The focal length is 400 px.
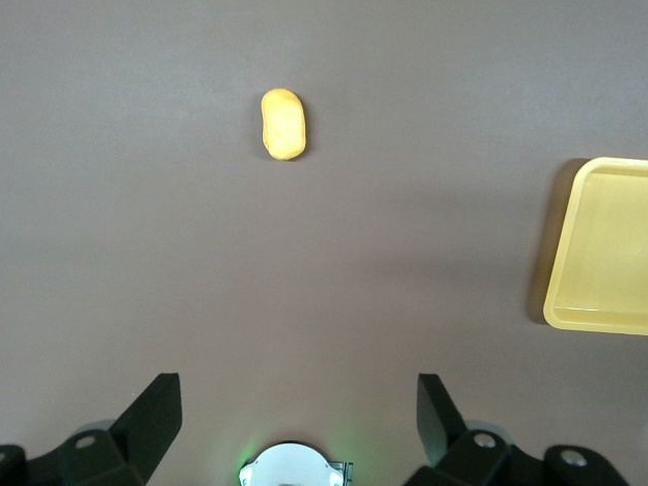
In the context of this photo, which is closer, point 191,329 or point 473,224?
point 473,224

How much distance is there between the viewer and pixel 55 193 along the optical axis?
606 mm

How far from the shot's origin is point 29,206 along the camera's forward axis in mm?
612

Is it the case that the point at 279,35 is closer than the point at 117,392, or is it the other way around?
the point at 279,35

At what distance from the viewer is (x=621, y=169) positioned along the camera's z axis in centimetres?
56.1

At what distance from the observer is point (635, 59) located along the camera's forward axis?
0.538m

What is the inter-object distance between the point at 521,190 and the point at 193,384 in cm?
60.9

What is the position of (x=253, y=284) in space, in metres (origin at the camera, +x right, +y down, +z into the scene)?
(-0.110, 0.064, 0.631)

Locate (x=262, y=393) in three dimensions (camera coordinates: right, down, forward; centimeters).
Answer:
(-10.5, 25.5, 67.9)

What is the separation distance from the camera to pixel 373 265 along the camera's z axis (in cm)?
61.7

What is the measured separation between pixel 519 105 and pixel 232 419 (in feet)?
2.206

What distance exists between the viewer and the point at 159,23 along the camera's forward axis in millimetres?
542

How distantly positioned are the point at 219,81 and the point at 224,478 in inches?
26.61

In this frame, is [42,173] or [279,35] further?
[42,173]

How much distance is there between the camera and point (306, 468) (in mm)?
685

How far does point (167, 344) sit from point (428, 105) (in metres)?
0.550

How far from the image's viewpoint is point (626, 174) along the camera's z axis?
569 millimetres
